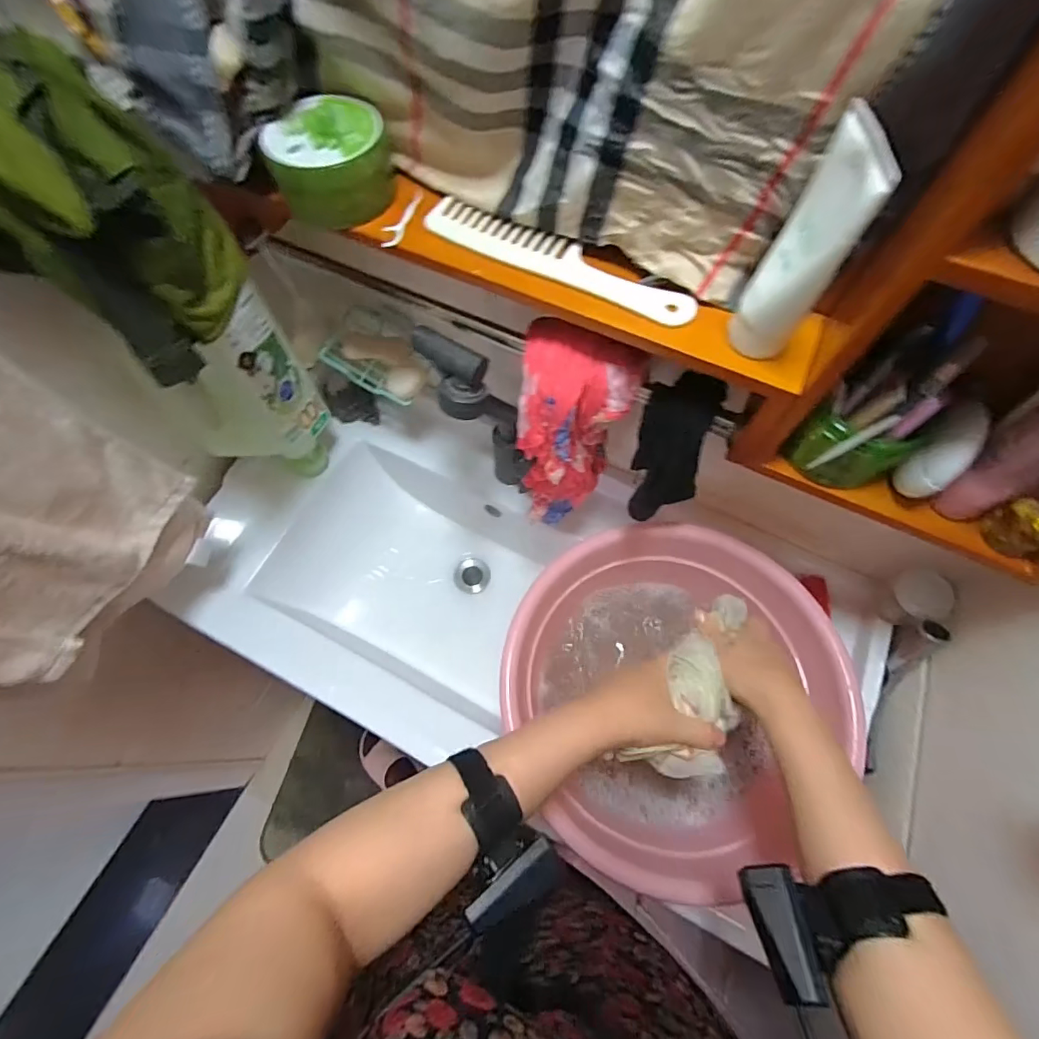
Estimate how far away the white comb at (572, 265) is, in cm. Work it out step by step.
Endpoints: (429, 211), (697, 315)
Actual size ≈ 23.4 cm
Size in pixels = √((697 − 429)² + (315 − 211)²) = 287 px
Focal length ≈ 490 px
Depth = focal length × actual size ÷ size in pixels = 490 × 23.4 ÷ 287 = 40.0 cm
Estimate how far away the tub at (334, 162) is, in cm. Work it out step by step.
Endpoints: (258, 150), (391, 150)
Actual size ≈ 11.3 cm
Size in pixels = 391 − 258 = 133 px
Depth = focal length × actual size ÷ size in pixels = 490 × 11.3 ÷ 133 = 41.6 cm
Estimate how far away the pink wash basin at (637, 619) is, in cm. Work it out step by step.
Endpoints: (682, 525), (682, 905)
Actual size ≈ 44.2 cm
Size in pixels = 905 − 525 = 380 px
Depth = focal length × actual size ÷ size in pixels = 490 × 44.2 ÷ 380 = 57.0 cm
